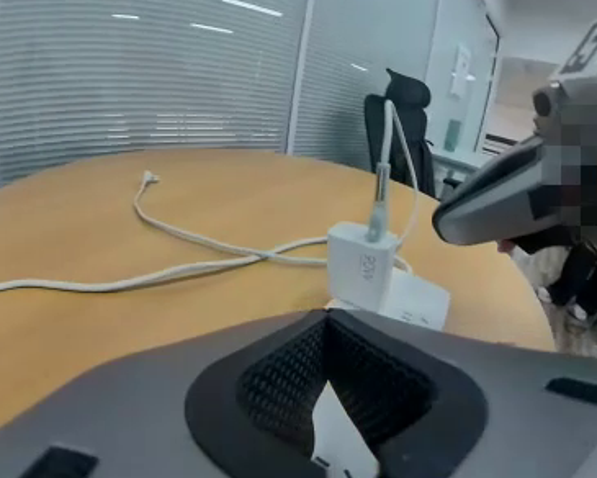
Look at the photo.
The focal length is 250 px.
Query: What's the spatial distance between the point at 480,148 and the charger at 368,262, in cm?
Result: Roughly 371 cm
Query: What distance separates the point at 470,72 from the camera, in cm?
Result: Roughly 174 cm
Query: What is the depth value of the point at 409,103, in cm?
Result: Roughly 101 cm
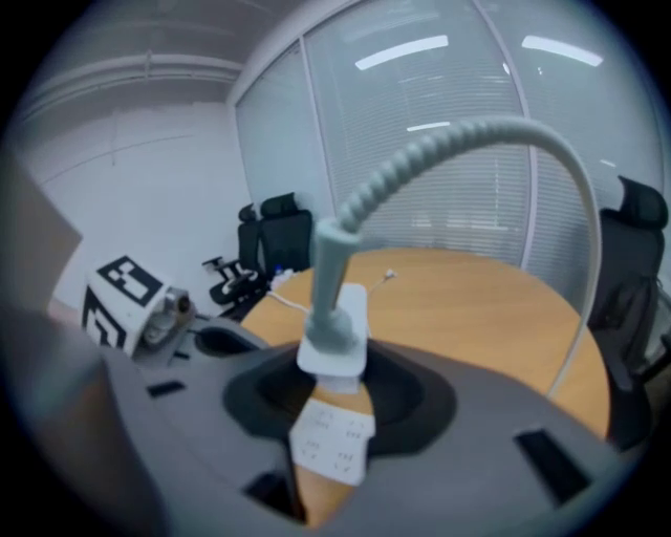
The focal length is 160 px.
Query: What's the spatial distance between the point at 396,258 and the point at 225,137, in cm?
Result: Roughly 223 cm
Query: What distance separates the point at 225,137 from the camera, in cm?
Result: Roughly 130 cm
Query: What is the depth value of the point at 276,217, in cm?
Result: Roughly 118 cm
